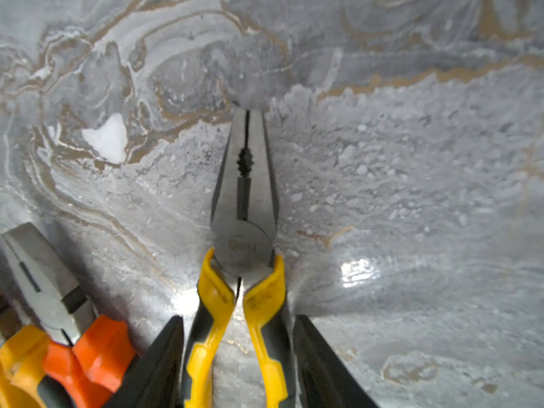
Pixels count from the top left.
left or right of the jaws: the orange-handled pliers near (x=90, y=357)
left
